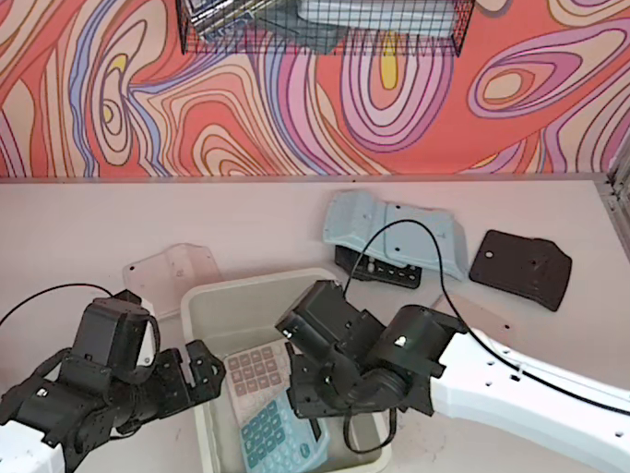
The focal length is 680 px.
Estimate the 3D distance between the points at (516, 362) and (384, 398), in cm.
11.0
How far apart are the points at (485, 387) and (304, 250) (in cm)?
61.7
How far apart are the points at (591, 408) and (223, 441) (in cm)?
54.1
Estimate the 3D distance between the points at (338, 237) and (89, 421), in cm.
57.9
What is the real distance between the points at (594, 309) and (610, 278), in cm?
7.4
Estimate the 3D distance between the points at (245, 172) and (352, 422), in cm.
65.9
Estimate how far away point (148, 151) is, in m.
1.217
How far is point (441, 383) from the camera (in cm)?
53.0
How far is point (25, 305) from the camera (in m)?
0.710
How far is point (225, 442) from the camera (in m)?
0.905
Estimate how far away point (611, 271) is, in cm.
110.4
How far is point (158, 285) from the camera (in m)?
1.063
